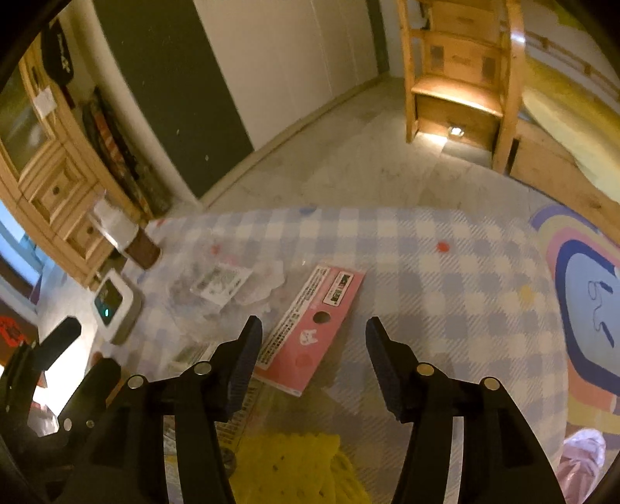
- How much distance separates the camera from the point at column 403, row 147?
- 94.8 centimetres
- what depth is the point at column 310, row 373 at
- 11.8 centimetres
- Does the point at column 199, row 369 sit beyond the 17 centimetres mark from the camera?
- no
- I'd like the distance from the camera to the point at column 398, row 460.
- 8.7 centimetres
